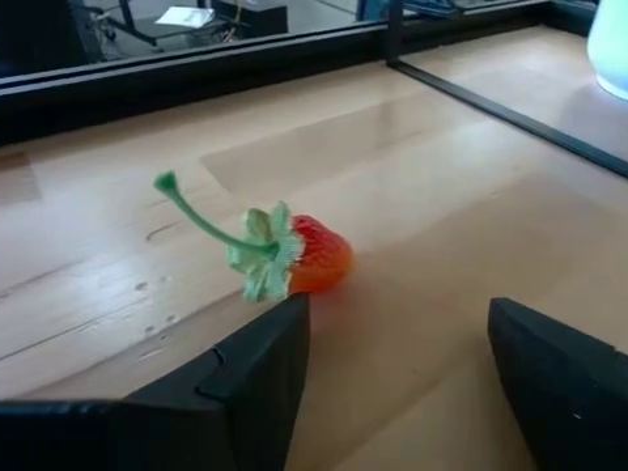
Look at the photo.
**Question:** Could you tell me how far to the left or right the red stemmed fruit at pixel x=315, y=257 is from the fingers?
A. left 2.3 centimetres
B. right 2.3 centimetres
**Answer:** A.

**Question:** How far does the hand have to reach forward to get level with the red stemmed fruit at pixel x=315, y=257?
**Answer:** 1.4 centimetres.

